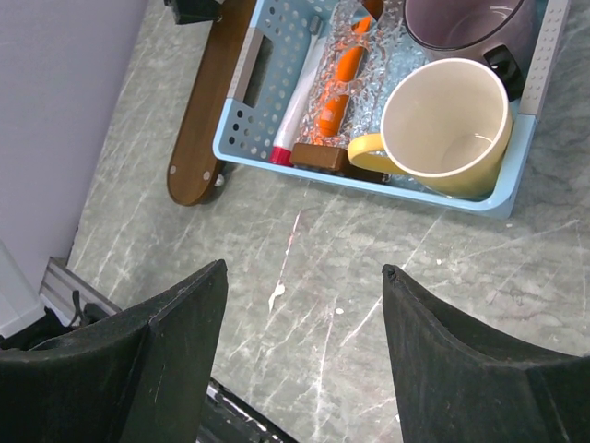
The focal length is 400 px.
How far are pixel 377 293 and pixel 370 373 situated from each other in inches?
2.83

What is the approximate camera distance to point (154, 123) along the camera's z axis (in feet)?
2.203

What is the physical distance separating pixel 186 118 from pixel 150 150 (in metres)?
0.129

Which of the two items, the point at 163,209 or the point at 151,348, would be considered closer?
the point at 151,348

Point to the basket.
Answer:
(519, 164)

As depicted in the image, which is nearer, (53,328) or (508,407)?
(508,407)

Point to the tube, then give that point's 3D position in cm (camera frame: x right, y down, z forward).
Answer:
[342,88], at (4.8, -13.3, 39.7)

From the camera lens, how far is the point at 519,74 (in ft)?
0.848

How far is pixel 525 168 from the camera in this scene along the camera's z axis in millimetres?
308

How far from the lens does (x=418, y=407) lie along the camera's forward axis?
0.296 ft

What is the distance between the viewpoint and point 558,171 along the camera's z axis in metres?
0.293

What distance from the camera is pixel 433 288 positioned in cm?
33.7

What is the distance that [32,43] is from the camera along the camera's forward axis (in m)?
0.710

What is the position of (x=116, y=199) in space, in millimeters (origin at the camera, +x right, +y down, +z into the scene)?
(-303, -37, 698)

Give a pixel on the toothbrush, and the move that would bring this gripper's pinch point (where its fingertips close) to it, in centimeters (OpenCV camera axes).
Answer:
(298, 92), offset (0.1, -16.0, 29.1)

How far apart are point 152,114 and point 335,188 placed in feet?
1.336

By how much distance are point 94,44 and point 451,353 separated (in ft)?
2.940

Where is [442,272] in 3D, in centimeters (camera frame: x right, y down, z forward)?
(12.6, 4.4, 33.4)

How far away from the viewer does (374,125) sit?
38.2 centimetres

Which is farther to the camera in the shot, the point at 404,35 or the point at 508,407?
the point at 404,35
